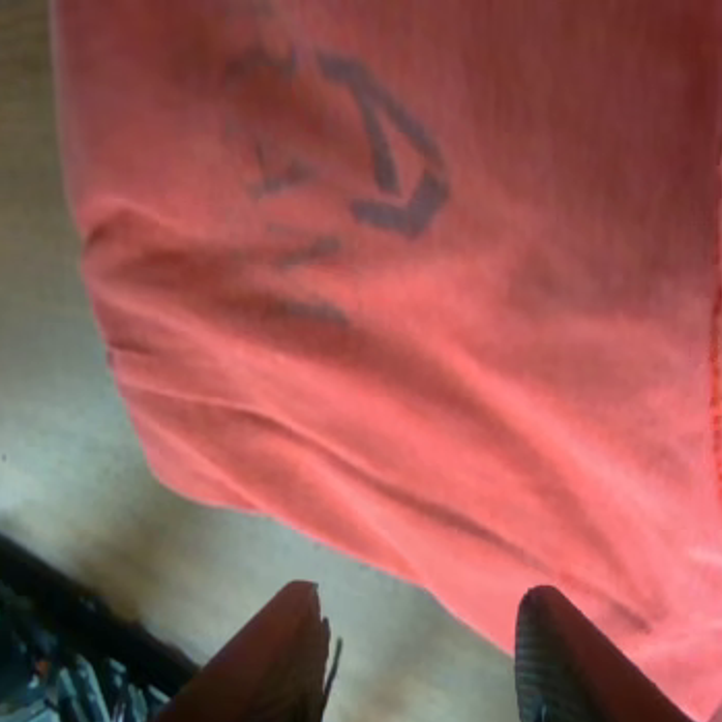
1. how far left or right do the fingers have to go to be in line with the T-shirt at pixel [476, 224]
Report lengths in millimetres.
14mm to the right
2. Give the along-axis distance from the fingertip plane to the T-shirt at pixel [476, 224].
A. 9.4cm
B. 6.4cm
A.
